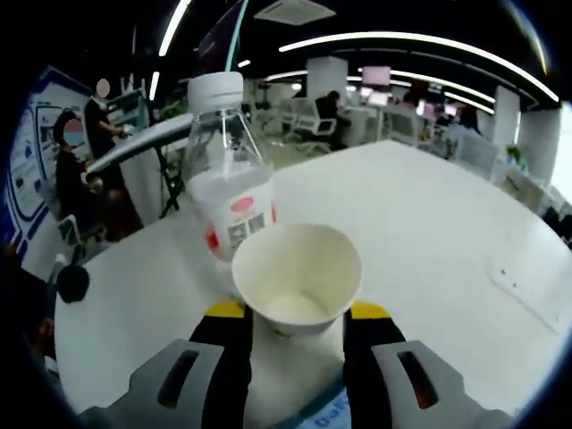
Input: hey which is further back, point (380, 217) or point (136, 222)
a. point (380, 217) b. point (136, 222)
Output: b. point (136, 222)
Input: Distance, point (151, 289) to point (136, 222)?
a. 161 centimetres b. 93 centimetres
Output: a. 161 centimetres
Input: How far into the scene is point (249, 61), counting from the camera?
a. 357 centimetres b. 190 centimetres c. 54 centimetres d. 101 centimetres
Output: a. 357 centimetres
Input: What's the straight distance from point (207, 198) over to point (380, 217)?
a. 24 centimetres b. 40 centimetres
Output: a. 24 centimetres
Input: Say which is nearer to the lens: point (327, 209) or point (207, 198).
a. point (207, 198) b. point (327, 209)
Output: a. point (207, 198)
